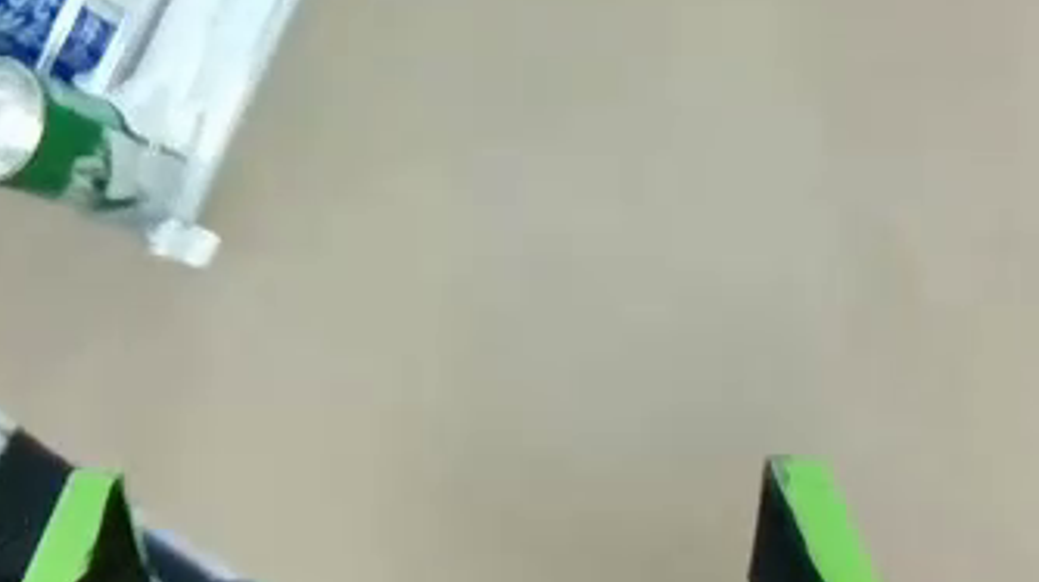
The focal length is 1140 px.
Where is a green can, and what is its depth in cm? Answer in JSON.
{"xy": [20, 129], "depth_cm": 43.6}
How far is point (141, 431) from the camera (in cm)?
55.1
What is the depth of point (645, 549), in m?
0.486
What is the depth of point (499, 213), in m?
0.530
